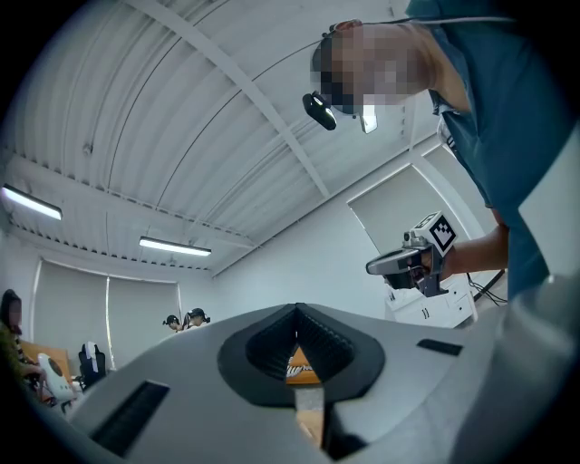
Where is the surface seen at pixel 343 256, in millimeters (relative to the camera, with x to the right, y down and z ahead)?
(827, 361, 2135)

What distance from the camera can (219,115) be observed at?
0.917m

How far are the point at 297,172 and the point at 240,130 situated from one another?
96.4 centimetres

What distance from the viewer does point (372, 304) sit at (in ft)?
5.729

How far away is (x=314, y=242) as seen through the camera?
2453 millimetres

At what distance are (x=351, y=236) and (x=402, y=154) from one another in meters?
1.906

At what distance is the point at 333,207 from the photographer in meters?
2.411

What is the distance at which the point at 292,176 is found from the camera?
1.895 meters

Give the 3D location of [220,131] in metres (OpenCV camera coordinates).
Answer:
(-0.706, -1.006, 1.050)

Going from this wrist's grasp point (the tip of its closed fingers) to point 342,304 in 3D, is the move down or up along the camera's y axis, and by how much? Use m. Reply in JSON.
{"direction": "down", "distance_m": 1.065}

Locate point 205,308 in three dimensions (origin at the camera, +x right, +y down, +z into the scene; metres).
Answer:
(-2.362, 1.985, 3.035)

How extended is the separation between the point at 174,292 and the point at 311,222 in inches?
146.55

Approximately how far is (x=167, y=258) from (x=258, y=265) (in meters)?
2.130

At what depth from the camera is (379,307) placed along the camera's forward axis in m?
1.686

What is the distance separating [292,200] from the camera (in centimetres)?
237.1

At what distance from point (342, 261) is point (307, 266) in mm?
619

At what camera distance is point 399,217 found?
192.1cm

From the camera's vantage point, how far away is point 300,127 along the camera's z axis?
128.5 centimetres

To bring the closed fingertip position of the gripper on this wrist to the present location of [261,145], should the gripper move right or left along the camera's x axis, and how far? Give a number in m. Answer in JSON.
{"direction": "left", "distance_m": 0.362}

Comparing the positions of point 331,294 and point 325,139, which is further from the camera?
point 331,294

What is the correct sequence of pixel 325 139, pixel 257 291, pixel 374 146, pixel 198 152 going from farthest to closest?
pixel 257 291 > pixel 374 146 > pixel 325 139 > pixel 198 152

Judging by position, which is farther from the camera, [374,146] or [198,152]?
[374,146]

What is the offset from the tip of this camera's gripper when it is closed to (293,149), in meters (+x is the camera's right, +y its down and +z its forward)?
(-0.008, -1.003, 1.251)

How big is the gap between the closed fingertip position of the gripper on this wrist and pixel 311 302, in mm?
2404

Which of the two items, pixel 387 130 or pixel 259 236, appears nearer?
pixel 387 130

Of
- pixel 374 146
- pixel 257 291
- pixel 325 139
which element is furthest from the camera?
pixel 257 291

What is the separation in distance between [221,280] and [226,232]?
192.1 cm
